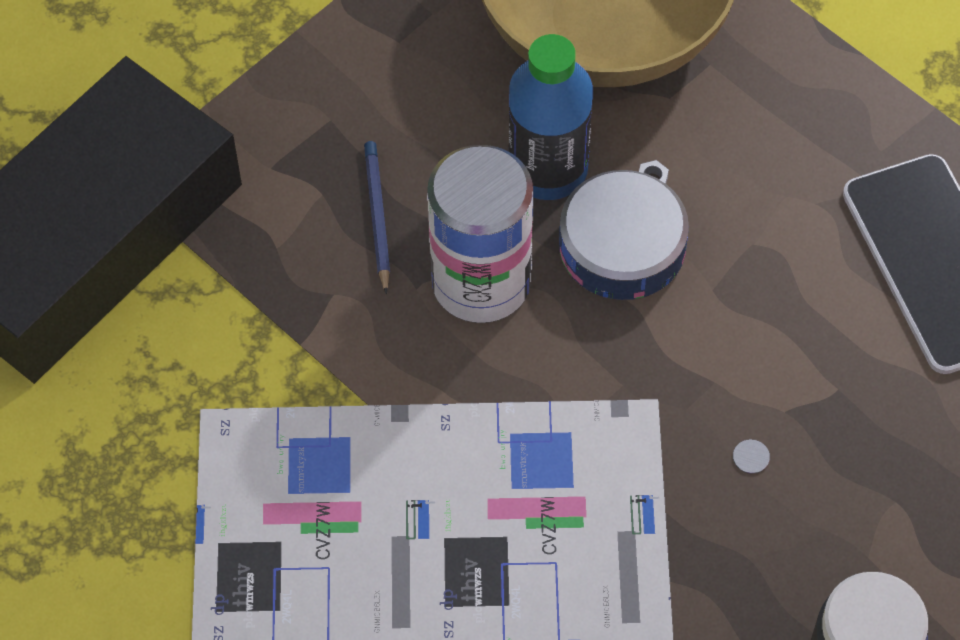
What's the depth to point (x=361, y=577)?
approx. 153cm

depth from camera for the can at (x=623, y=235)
approx. 161cm

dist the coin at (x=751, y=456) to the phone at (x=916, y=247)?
approx. 19cm

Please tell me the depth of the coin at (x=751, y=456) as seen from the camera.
approx. 157cm

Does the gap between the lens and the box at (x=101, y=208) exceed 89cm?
yes

